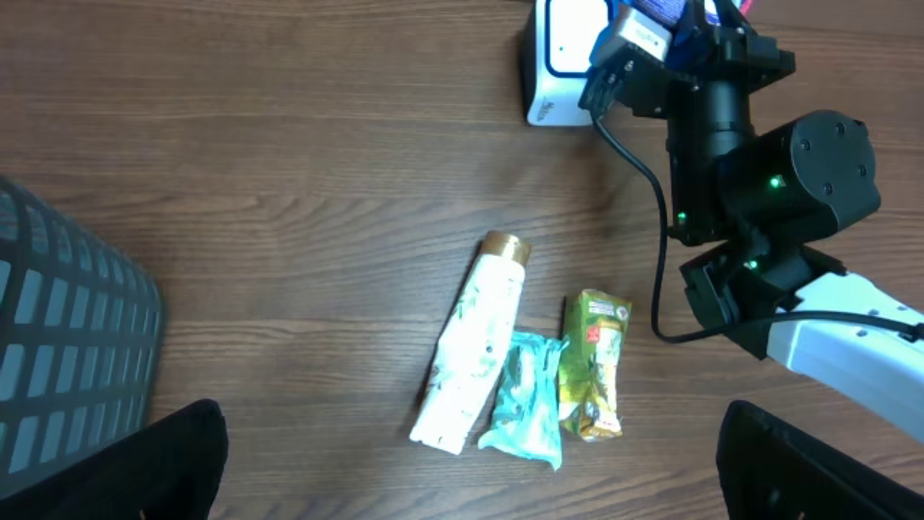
How far is the pale green packet seen at column 524, row 434 in front of your fingers, counting only the direction they point in centimetres? Tell me briefly. Approx. 24.2 centimetres.
is the pale green packet seen at column 524, row 434 on the gripper's right side
Reply YES or NO. YES
